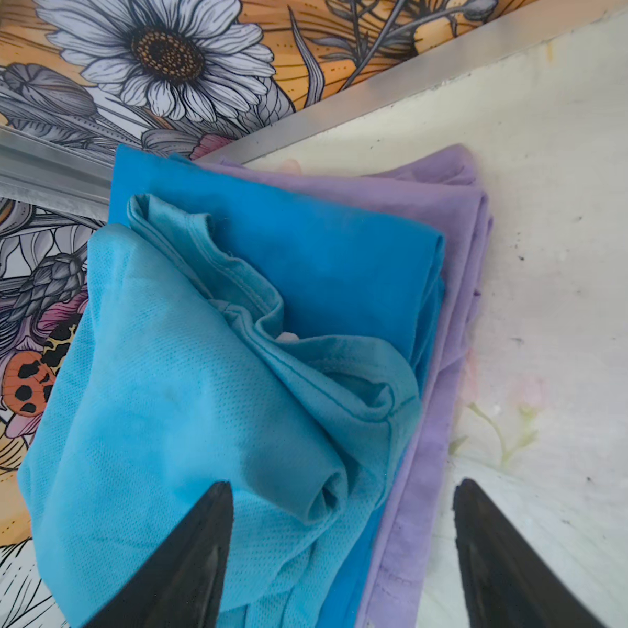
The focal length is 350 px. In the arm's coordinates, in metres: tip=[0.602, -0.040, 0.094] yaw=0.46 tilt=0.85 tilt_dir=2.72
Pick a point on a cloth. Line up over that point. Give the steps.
Cloth: pixel (240, 393)
Spot straight below the gripper: (386, 480)
Gap right in the image ≈ -0.036 m
Gap up in the image ≈ 0.026 m
Image right, in the arm's axes = (cos(yaw), sin(yaw)) = (cos(0.46), sin(0.46)) = (0.896, 0.444)
Image up, in the arm's axes = (-sin(yaw), cos(yaw)) = (-0.444, 0.896)
Move = gap right × image right + gap up × image up = -0.036 × (0.896, 0.444) + 0.026 × (-0.444, 0.896) = (-0.044, 0.007) m
Target = tip + move = (0.602, -0.040) + (-0.044, 0.007) = (0.558, -0.033) m
Length of the move = √((-0.044)² + 0.007²) = 0.045 m
Lined up already (within 0.02 m)? 0.045 ≥ 0.02, so no
